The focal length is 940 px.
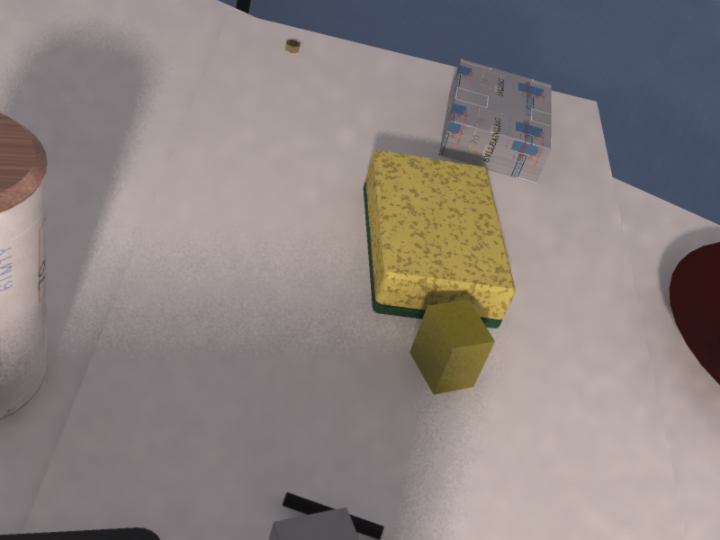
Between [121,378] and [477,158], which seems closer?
[121,378]

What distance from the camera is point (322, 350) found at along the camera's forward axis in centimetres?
46.9

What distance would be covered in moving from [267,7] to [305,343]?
1754mm

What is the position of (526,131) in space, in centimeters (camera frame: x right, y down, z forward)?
(10.8, -8.9, 60.9)

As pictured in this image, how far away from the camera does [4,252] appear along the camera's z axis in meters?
0.337

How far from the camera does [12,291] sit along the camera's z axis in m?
0.353

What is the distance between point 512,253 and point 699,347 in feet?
0.385

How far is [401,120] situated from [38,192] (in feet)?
1.119

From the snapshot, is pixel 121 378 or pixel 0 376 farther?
pixel 121 378

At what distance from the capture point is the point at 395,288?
483mm

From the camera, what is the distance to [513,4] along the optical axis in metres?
2.399

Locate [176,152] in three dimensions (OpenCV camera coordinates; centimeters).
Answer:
(-10.8, -6.9, 55.8)

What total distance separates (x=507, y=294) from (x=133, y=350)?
190mm

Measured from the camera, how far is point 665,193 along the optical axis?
1.909 metres

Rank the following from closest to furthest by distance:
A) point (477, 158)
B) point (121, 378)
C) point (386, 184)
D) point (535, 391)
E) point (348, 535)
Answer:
point (348, 535) < point (121, 378) < point (535, 391) < point (386, 184) < point (477, 158)

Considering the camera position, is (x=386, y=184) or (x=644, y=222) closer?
(x=386, y=184)

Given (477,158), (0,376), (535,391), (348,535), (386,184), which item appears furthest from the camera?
(477,158)

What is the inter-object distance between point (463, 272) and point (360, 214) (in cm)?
8.9

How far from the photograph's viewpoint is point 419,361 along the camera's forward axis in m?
0.473

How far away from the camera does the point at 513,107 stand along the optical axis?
0.628 m

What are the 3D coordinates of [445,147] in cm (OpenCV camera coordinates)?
(5.5, -8.0, 61.2)

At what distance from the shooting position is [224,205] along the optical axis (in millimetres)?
533

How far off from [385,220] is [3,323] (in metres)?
0.216
